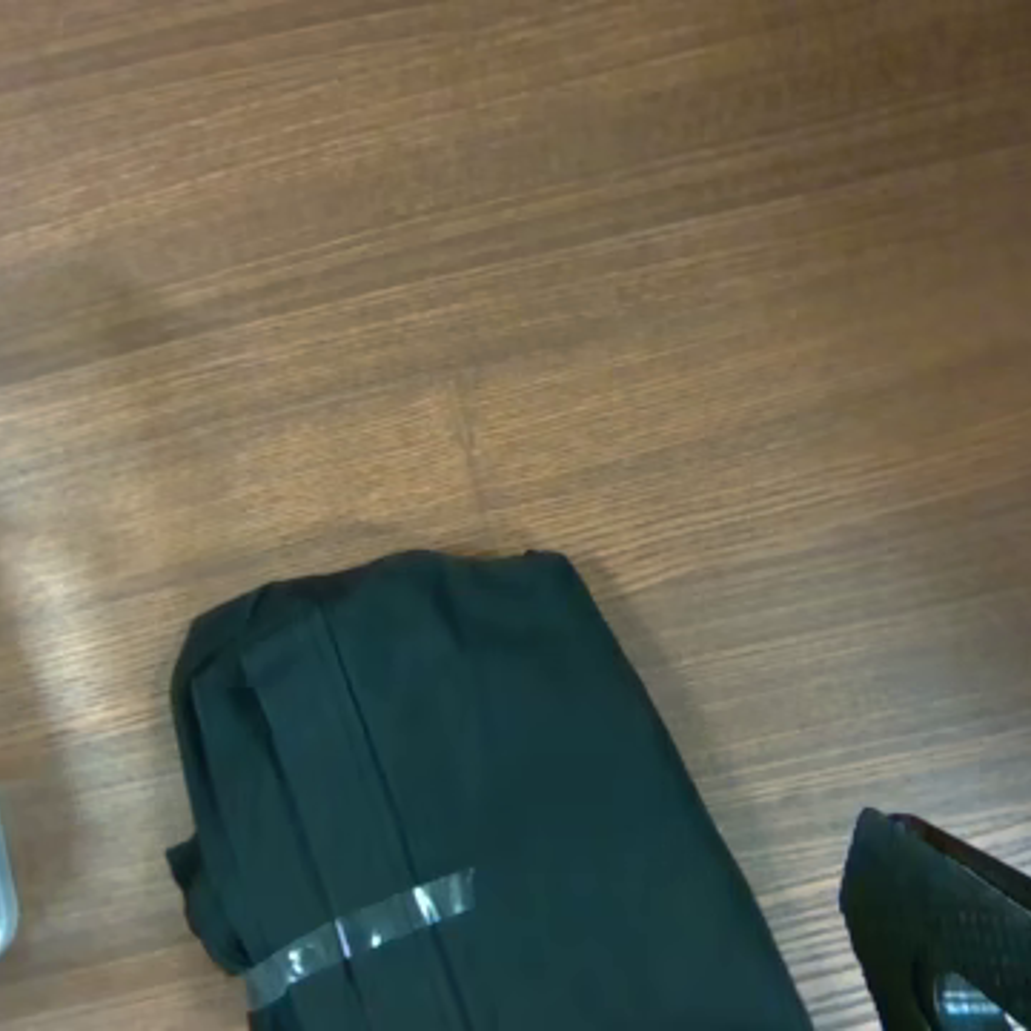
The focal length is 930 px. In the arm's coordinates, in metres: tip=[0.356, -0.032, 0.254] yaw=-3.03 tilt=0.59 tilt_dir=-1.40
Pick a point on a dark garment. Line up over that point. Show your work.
Dark garment: pixel (419, 728)
Going straight down, the gripper lands at: (446, 719)
Error right in the image ~ -0.008 m
Error up in the image ~ -0.003 m
Image right, in the arm's axes = (cos(yaw), sin(yaw)) = (cos(-3.03), sin(-3.03)) = (-0.994, -0.111)
Image up, in the arm's axes = (-sin(yaw), cos(yaw)) = (0.111, -0.994)
Move = error right * image right + error up * image up = -0.008 * (-0.994, -0.111) + (-0.003) * (0.111, -0.994) = (0.008, 0.004) m
Goal = tip + move = (0.356, -0.032) + (0.008, 0.004) = (0.364, -0.028) m
Length of the move = sqrt(0.008**2 + 0.004**2) = 0.009 m
Lined up to begin with (within 0.02 m)? 0.009 < 0.02, so yes
